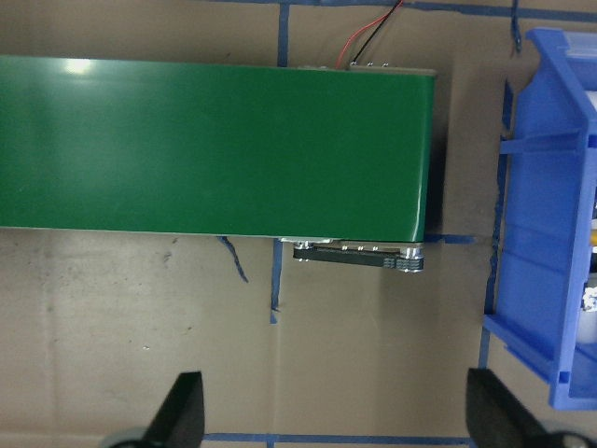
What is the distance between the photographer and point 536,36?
1.282ft

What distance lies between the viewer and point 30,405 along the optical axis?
481 millimetres

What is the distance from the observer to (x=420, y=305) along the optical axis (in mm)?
481

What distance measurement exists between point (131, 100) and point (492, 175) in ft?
1.201

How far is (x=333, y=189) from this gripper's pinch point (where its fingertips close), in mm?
248

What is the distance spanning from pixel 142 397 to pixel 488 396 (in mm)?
449

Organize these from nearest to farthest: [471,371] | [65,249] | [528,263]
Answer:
[471,371] < [528,263] < [65,249]

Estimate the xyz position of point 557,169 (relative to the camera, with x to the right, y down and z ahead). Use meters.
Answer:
(0.220, -0.048, 0.369)

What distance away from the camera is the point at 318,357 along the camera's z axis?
1.595ft

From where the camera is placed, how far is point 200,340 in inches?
18.81

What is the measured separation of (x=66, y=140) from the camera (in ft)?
1.234

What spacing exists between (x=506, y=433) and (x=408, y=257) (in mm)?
289

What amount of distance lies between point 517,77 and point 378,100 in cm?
17.5

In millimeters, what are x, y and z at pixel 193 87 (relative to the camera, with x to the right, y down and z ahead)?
(-92, -120, 375)

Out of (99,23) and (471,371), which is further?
(99,23)

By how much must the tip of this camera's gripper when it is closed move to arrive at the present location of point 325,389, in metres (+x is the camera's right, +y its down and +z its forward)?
(0.017, 0.129, 0.332)

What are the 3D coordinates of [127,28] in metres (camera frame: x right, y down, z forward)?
(-0.172, -0.196, 0.430)

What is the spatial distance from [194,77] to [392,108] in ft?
0.573

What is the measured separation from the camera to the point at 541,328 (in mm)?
387

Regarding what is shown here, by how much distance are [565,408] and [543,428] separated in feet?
0.997

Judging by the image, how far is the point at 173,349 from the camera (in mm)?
478

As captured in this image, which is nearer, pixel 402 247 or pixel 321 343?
pixel 402 247

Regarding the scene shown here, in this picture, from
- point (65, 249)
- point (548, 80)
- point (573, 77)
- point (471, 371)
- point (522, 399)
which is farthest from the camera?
point (522, 399)

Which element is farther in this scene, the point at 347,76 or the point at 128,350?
the point at 128,350

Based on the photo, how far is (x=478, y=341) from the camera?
49.0 centimetres

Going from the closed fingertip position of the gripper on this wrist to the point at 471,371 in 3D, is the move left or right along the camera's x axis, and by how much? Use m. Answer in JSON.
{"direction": "right", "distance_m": 0.044}

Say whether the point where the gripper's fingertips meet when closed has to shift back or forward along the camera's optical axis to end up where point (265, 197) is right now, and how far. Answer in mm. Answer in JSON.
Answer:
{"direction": "forward", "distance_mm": 228}
